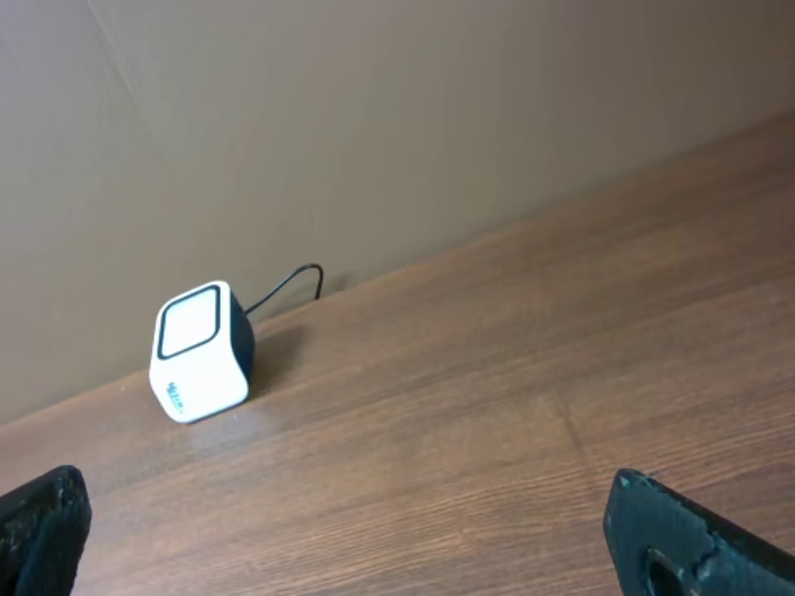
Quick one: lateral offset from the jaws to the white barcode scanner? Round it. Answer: 14 centimeters to the left.
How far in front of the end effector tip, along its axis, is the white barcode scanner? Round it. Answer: 39 centimeters.
